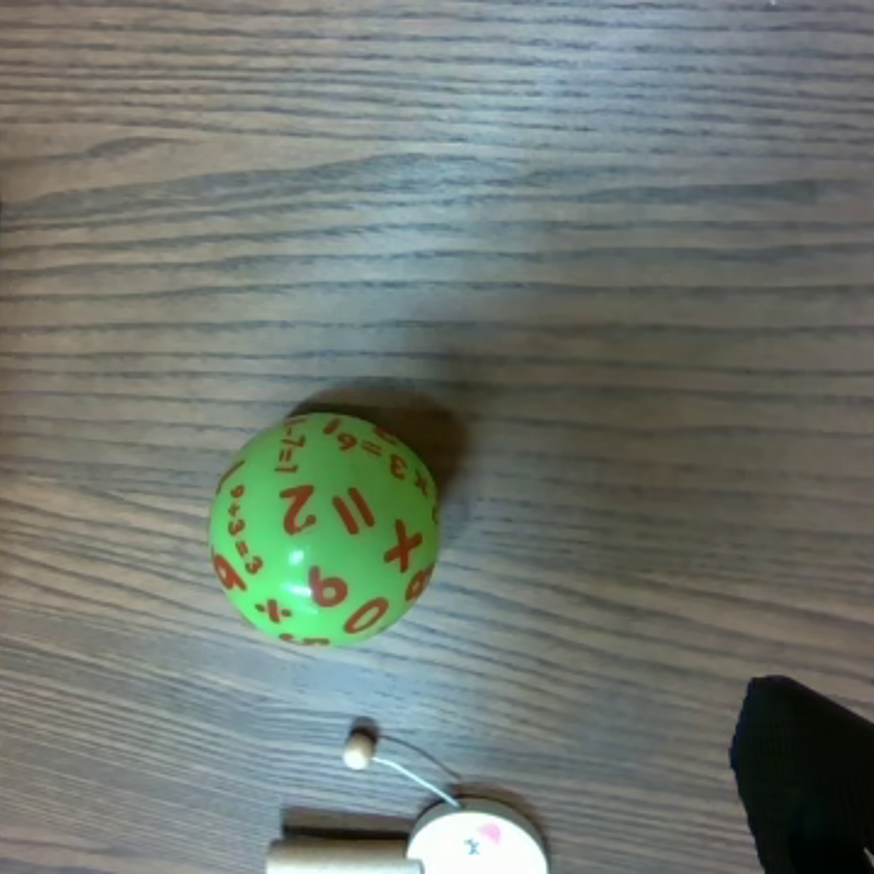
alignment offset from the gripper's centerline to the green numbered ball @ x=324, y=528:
7 millimetres left / 31 millimetres down.
